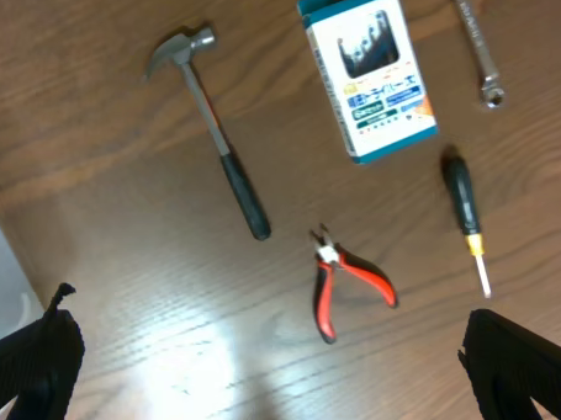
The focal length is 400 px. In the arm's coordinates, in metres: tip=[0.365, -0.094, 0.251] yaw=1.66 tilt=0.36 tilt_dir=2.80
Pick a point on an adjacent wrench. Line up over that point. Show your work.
Adjacent wrench: pixel (492, 94)
Going straight down, the gripper lands at: (223, 205)
Error right in the image ≈ 0.248 m
Error up in the image ≈ 0.102 m
Image right, in the arm's axes = (cos(yaw), sin(yaw)) = (cos(1.66), sin(1.66)) = (-0.089, 0.996)
Image up, in the arm's axes = (-sin(yaw), cos(yaw)) = (-0.996, -0.089)
Move = error right × image right + error up × image up = 0.248 × (-0.089, 0.996) + 0.102 × (-0.996, -0.089) = (-0.124, 0.238) m
Target = tip + move = (0.365, -0.094) + (-0.124, 0.238) = (0.241, 0.144) m
Distance to move = √((-0.124)² + 0.238²) = 0.268 m
Lined up before moving (within 0.02 m)? 0.268 ≥ 0.02, so no
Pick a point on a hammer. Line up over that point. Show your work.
Hammer: pixel (180, 46)
Going straight down, the gripper lands at: (223, 205)
Error right in the image ≈ -0.034 m
Error up in the image ≈ 0.130 m
Image right, in the arm's axes = (cos(yaw), sin(yaw)) = (cos(1.66), sin(1.66)) = (-0.089, 0.996)
Image up, in the arm's axes = (-sin(yaw), cos(yaw)) = (-0.996, -0.089)
Move = error right × image right + error up × image up = -0.034 × (-0.089, 0.996) + 0.130 × (-0.996, -0.089) = (-0.126, -0.045) m
Target = tip + move = (0.365, -0.094) + (-0.126, -0.045) = (0.239, -0.139) m
Distance to move = √((-0.126)² + (-0.045)²) = 0.134 m
Lined up before moving (within 0.02 m)? 0.134 ≥ 0.02, so no
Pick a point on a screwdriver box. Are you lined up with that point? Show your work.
Screwdriver box: pixel (353, 15)
Going straight down, the gripper lands at: (223, 205)
Error right in the image ≈ 0.105 m
Error up in the image ≈ 0.158 m
Image right, in the arm's axes = (cos(yaw), sin(yaw)) = (cos(1.66), sin(1.66)) = (-0.089, 0.996)
Image up, in the arm's axes = (-sin(yaw), cos(yaw)) = (-0.996, -0.089)
Move = error right × image right + error up × image up = 0.105 × (-0.089, 0.996) + 0.158 × (-0.996, -0.089) = (-0.167, 0.091) m
Target = tip + move = (0.365, -0.094) + (-0.167, 0.091) = (0.198, -0.003) m
Distance to move = √((-0.167)² + 0.091²) = 0.190 m
Lined up (within 0.02 m)? 0.190 ≥ 0.02, so no
